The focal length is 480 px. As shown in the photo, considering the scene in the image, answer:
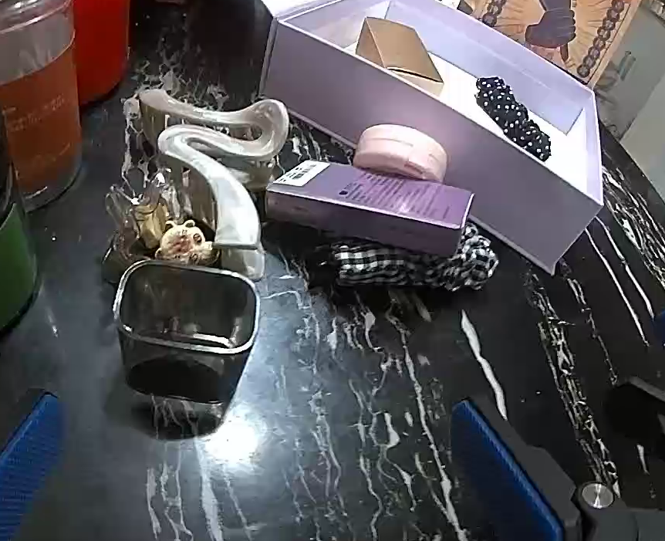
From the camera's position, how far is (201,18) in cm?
36.1

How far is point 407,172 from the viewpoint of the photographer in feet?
0.761

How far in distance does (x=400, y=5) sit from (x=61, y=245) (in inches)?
15.44

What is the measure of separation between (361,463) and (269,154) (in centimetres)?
13.8

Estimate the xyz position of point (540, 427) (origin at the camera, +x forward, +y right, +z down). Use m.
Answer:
(0.206, 0.103, 0.075)

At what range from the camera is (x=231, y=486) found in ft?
0.497

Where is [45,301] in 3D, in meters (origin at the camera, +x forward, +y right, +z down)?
(0.169, -0.117, 0.014)

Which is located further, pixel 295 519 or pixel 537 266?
pixel 537 266

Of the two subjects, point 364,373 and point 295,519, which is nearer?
point 295,519

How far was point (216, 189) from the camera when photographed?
0.184 m

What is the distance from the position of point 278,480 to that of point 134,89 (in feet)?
0.816

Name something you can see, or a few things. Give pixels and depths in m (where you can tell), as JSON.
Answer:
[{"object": "small clear square cup", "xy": [190, 338]}, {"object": "black dotted scrunchie", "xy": [514, 114], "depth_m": 0.354}, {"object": "checked scrunchie", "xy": [417, 261], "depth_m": 0.211}, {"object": "pink round case", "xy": [402, 153], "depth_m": 0.227}, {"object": "open lilac box", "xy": [487, 176], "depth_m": 0.260}, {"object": "gold carton", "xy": [398, 52], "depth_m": 0.316}]

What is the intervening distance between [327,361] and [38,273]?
5.12 inches

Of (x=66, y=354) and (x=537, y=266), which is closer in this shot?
(x=66, y=354)

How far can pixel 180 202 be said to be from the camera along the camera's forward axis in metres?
0.183

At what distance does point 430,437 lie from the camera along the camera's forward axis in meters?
0.188

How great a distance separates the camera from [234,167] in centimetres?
21.4

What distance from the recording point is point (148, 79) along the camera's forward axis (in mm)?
283
